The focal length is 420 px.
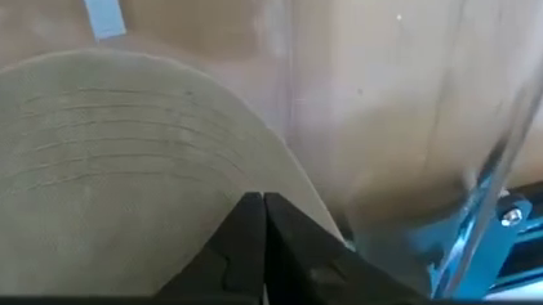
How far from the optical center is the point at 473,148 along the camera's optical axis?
209 millimetres

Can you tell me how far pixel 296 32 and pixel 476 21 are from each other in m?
0.070

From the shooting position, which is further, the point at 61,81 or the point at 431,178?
the point at 431,178

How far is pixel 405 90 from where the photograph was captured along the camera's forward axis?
0.571 ft

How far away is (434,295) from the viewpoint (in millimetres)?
196

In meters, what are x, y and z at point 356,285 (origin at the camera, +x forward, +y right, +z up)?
(0.065, 0.013, -0.020)

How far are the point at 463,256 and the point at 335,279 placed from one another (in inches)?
7.41

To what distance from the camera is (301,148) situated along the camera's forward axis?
0.579ft

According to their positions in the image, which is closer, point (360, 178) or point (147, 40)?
point (147, 40)

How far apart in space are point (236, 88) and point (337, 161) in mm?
62

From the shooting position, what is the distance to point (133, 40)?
0.128 meters

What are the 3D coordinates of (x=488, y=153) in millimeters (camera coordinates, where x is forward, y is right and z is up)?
(215, 104, -1)

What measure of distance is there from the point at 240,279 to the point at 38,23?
10.0cm

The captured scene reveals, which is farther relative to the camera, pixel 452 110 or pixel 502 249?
pixel 502 249

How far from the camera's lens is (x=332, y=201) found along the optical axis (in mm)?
203

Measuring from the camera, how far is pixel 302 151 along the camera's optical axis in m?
0.178

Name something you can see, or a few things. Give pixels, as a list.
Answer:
- brim (185, 201)

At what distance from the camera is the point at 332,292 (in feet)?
0.205
